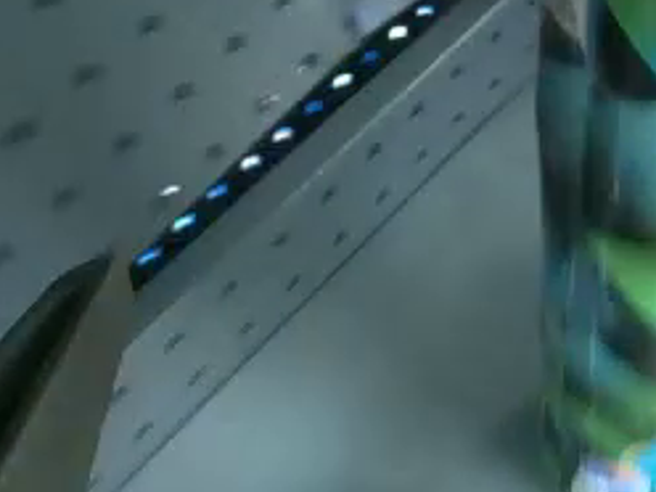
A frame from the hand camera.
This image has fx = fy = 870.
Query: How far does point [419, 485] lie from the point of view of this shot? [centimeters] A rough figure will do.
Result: 28 centimeters.
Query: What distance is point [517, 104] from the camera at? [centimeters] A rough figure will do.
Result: 39 centimeters.
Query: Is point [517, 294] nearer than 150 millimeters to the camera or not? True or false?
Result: False.
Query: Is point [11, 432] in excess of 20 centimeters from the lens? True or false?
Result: False.
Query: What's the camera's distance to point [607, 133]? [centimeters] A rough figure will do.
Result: 14 centimeters.
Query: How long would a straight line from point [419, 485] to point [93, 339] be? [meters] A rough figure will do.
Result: 0.19 meters.
